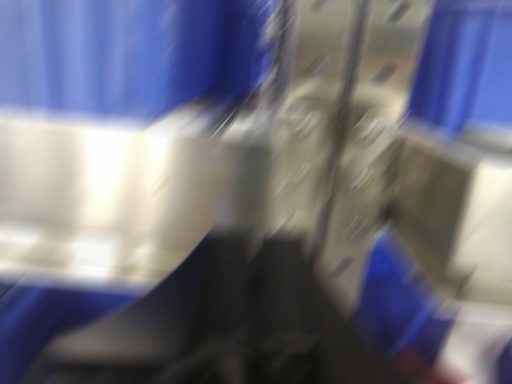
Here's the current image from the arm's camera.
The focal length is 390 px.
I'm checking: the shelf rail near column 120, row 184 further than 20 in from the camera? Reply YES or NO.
NO.
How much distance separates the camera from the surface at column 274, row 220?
Approximately 10.0 in.
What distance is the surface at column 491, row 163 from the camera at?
Approximately 9.3 in.
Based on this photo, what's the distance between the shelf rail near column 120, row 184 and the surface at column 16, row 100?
Approximately 4.2 in.
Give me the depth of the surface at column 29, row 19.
Approximately 9.3 in.
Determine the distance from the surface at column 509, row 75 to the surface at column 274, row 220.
Approximately 14.3 in.
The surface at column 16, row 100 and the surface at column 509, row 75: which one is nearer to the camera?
The surface at column 16, row 100.
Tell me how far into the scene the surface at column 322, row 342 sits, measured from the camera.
Approximately 2.7 in.
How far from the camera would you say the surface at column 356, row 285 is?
Approximately 17.0 in.
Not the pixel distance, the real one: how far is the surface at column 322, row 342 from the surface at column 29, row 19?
Approximately 9.9 in.
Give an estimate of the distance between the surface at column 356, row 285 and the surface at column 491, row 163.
Approximately 9.2 in.
